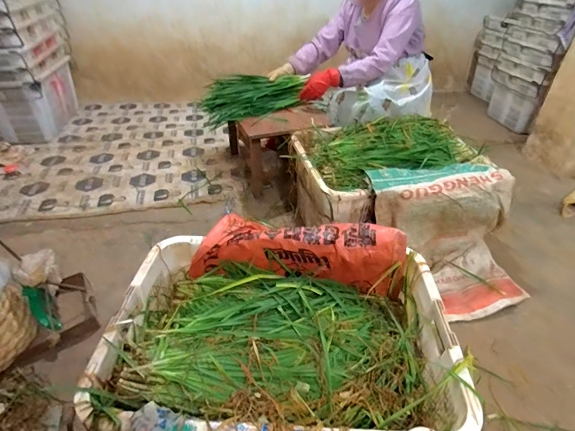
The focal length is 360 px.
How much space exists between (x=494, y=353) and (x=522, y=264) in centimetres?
48.1

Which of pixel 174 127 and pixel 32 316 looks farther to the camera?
pixel 174 127

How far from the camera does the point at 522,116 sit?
2372 mm

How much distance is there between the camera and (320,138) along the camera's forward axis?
1.482 m

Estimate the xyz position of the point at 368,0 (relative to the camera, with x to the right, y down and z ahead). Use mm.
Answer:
(382, -1008, 1688)

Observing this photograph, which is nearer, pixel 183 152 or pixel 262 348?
pixel 262 348

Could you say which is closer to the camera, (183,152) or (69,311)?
(69,311)

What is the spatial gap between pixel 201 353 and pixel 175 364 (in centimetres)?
5.0

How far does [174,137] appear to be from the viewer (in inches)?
90.56

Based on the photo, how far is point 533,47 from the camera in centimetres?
228.8

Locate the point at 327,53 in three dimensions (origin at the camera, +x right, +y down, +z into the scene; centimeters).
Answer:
(20.7, -83.0, 184.4)

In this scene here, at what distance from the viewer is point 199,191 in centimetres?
172.2

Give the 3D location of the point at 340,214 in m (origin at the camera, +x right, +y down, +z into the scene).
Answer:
(0.178, -0.003, 1.204)

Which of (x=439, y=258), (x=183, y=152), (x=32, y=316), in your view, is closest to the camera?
(x=32, y=316)

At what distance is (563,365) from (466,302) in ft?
0.992

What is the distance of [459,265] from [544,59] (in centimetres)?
168.2

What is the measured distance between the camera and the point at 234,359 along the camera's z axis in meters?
0.709

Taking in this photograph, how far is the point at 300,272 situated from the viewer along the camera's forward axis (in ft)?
3.181

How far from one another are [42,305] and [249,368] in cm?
72.9

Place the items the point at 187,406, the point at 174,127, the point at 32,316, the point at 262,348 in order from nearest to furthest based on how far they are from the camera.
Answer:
1. the point at 187,406
2. the point at 262,348
3. the point at 32,316
4. the point at 174,127

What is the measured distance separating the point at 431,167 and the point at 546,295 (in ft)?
2.064

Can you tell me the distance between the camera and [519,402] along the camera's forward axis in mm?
965

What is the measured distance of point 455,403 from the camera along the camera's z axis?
62.9 cm
